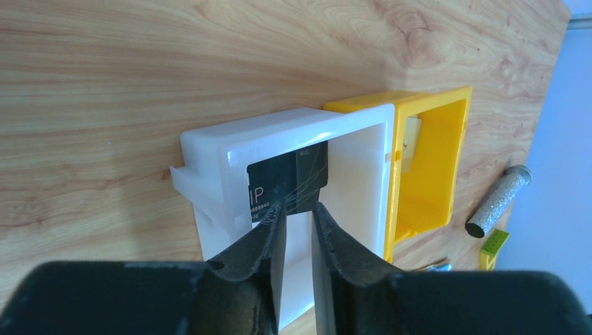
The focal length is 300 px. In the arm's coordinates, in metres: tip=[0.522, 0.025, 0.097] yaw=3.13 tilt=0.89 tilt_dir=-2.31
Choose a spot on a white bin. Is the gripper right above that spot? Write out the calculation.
White bin: at (209, 150)
Spot straight below the gripper: (247, 181)
Error right in the image ≈ -0.028 m
Error up in the image ≈ 0.025 m
Image right, in the arm's axes = (cos(yaw), sin(yaw)) = (cos(3.13), sin(3.13)) = (-1.000, 0.012)
Image up, in the arm's axes = (-sin(yaw), cos(yaw)) = (-0.012, -1.000)
Move = error right × image right + error up × image up = -0.028 × (-1.000, 0.012) + 0.025 × (-0.012, -1.000) = (0.028, -0.025) m
Target = tip + move = (0.522, 0.025) + (0.028, -0.025) = (0.550, 0.000) m
Distance to move = √(0.028² + (-0.025)²) = 0.038 m
Lined up (within 0.02 m)? 0.038 ≥ 0.02, so no
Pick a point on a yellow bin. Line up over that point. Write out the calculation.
Yellow bin: at (433, 139)
Spot straight below the gripper: (247, 181)
Error right in the image ≈ 0.194 m
Error up in the image ≈ 0.009 m
Image right, in the arm's axes = (cos(yaw), sin(yaw)) = (cos(3.13), sin(3.13)) = (-1.000, 0.012)
Image up, in the arm's axes = (-sin(yaw), cos(yaw)) = (-0.012, -1.000)
Move = error right × image right + error up × image up = 0.194 × (-1.000, 0.012) + 0.009 × (-0.012, -1.000) = (-0.194, -0.007) m
Target = tip + move = (0.522, 0.025) + (-0.194, -0.007) = (0.328, 0.018) m
Distance to move = √((-0.194)² + (-0.007)²) = 0.194 m
Lined up already (within 0.02 m)? 0.194 ≥ 0.02, so no
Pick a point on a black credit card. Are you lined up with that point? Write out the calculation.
Black credit card: at (286, 185)
Spot straight below the gripper: (247, 181)
Error right in the image ≈ 0.031 m
Error up in the image ≈ -0.010 m
Image right, in the arm's axes = (cos(yaw), sin(yaw)) = (cos(3.13), sin(3.13)) = (-1.000, 0.012)
Image up, in the arm's axes = (-sin(yaw), cos(yaw)) = (-0.012, -1.000)
Move = error right × image right + error up × image up = 0.031 × (-1.000, 0.012) + (-0.010) × (-0.012, -1.000) = (-0.031, 0.010) m
Target = tip + move = (0.522, 0.025) + (-0.031, 0.010) = (0.491, 0.035) m
Distance to move = √((-0.031)² + 0.010²) = 0.033 m
Lined up (within 0.02 m)? 0.033 ≥ 0.02, so no
